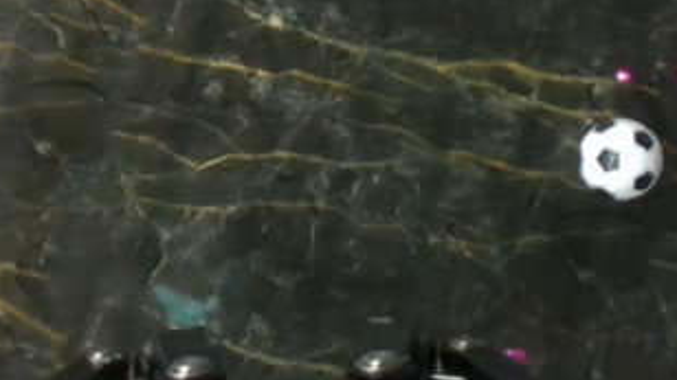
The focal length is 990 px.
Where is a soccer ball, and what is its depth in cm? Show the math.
Pixel: (620, 150)
Endpoints: (581, 160), (662, 160)
Span in pixels = 662 - 581 = 81 px
True span ~ 3.4 cm
Distance = focal length * true span / span in pixels = 990 * 3.4 / 81 = 41.6 cm
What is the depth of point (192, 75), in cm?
45.9
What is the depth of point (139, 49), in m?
0.459
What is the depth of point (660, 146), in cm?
44.2
